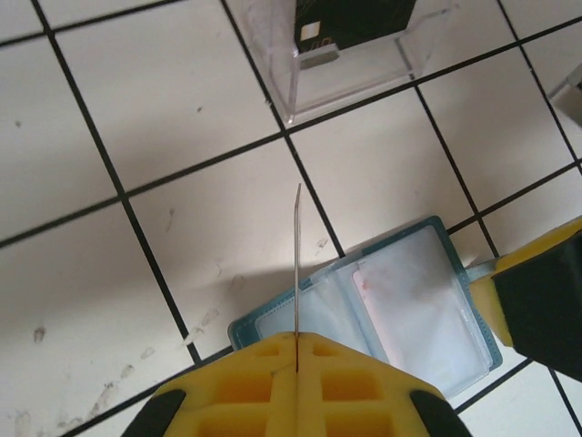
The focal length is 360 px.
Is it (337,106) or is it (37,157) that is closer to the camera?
(37,157)

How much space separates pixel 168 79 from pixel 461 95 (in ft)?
0.644

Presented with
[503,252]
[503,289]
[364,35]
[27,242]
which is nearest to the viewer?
[503,289]

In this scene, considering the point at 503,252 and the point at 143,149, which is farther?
the point at 503,252

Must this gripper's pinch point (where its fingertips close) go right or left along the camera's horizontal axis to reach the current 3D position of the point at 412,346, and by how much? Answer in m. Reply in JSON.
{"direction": "right", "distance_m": 0.071}

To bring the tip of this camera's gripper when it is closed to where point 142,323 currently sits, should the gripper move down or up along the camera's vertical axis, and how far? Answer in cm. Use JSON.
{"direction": "down", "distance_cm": 2.0}

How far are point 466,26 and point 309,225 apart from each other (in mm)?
191

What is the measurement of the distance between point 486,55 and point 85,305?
0.309m

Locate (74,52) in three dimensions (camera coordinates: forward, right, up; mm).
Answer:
(198, -120, 94)

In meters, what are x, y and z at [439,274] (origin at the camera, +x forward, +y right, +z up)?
(0.222, 0.093, -0.033)

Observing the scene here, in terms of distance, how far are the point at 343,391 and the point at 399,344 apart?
0.152 metres

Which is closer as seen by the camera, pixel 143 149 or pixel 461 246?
pixel 143 149

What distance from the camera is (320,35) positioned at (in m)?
0.203

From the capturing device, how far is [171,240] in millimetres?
197

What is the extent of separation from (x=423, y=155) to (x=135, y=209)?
182 millimetres

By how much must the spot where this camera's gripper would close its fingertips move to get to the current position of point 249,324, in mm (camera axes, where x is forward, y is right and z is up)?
(105, -23, -23)

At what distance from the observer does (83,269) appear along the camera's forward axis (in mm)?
186

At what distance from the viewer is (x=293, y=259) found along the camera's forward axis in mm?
210

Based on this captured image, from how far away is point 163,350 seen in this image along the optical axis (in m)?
0.189

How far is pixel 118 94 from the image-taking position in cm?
20.1

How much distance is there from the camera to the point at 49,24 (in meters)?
0.197

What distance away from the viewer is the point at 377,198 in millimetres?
227

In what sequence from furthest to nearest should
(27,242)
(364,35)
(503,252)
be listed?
(503,252)
(364,35)
(27,242)

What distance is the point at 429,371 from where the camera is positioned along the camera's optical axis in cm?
20.9

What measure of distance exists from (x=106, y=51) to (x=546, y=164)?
0.992ft

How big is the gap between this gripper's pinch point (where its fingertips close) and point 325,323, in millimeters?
115

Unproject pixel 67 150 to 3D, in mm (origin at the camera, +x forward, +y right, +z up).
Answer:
(191, -119, 38)
